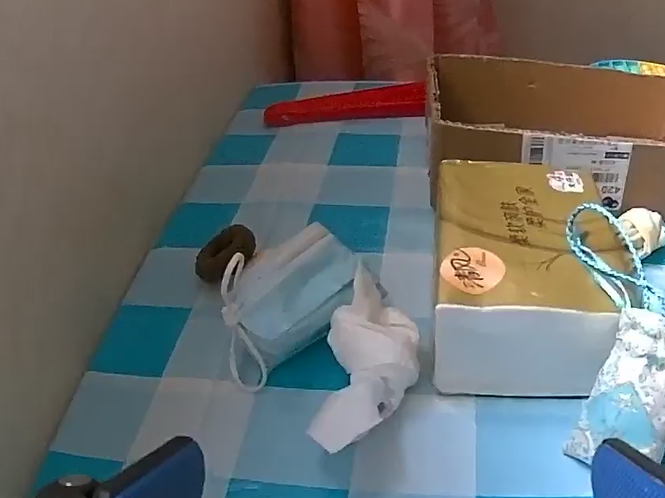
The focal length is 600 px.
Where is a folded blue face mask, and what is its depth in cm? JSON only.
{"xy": [289, 302], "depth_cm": 30.5}
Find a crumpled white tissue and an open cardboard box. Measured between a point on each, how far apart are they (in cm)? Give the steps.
Crumpled white tissue: at (369, 365), depth ≈ 28.0 cm
Open cardboard box: at (581, 142), depth ≈ 36.7 cm
Offset in the image plane ≈ 18.9 cm
Depth offset = 36.7 - 28.0 = 8.7 cm
Total distance = √(offset in the image plane² + depth offset²) = √(18.9² + 8.7²) = 20.8 cm
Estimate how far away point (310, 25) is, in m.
0.686
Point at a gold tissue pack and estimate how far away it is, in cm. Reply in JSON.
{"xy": [517, 278], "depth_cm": 27.0}
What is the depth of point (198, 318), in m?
0.343
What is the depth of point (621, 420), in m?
0.241
